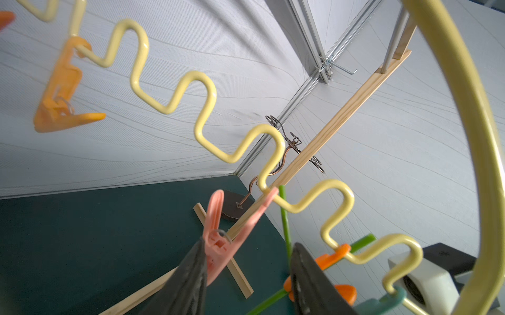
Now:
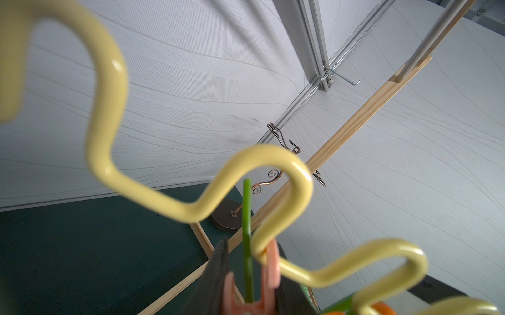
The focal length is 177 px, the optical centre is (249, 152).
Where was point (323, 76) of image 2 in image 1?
[320, 68]
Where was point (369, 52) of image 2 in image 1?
[367, 42]
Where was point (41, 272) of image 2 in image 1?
[66, 246]
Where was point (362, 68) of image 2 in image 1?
[362, 58]
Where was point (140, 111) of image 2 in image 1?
[146, 107]
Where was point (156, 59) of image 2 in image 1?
[159, 58]
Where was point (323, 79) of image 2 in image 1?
[322, 70]
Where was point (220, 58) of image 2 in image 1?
[217, 55]
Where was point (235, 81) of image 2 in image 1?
[233, 76]
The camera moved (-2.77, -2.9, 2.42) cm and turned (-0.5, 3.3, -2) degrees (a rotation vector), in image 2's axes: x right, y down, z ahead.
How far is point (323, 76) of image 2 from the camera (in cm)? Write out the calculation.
Match in image 1: (320, 68)
Lens distortion: small
With the camera's turn undone = (320, 68) rotated by (0.5, -3.3, 2) degrees = (312, 70)
Shift in x = 312 − 323 = -11 px
Pixels from centre = 312 − 249 = 63 px
Depth = (focal length × move right − pixels from centre × move ahead) ÷ shift = (177 × (-2.77) − 63 × 2.42) ÷ (-11) = (-490.29 − 152.46) ÷ (-11) = -642.75 ÷ (-11) = 58.4 cm
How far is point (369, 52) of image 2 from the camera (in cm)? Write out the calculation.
Match in image 1: (367, 42)
Lens distortion: small, but non-square pixels can throw off triangulation
Depth ≈ 64.0 cm
